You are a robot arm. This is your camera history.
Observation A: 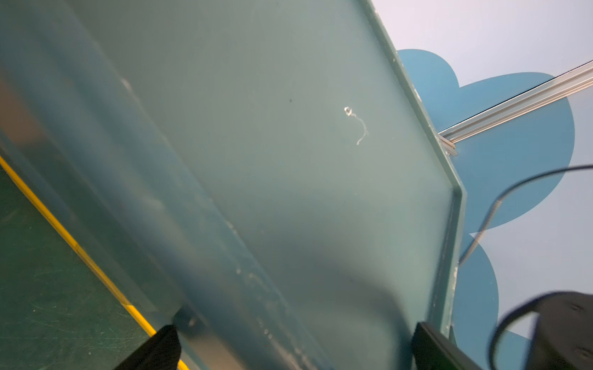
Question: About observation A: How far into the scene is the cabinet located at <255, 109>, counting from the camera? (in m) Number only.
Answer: 0.073

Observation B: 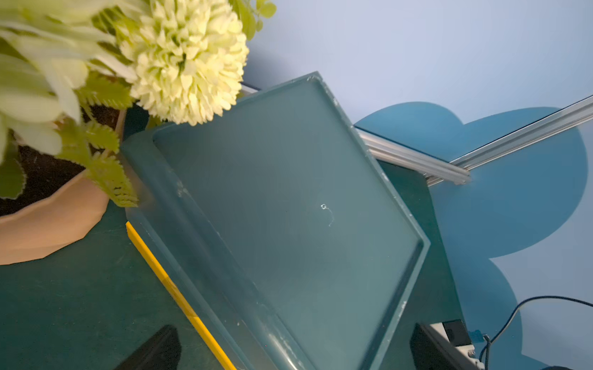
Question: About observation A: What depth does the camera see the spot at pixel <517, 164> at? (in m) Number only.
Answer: 0.567

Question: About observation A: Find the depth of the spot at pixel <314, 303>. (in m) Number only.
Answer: 0.079

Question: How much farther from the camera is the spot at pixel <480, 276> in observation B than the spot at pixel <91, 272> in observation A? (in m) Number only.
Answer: 0.480

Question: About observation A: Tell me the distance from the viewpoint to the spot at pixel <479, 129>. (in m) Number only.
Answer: 0.601

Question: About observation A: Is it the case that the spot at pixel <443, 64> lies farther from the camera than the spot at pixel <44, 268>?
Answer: yes

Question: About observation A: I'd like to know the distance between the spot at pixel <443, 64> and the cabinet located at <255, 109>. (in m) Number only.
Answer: 0.602

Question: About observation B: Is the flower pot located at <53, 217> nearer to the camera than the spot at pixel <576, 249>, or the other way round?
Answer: flower pot located at <53, 217>

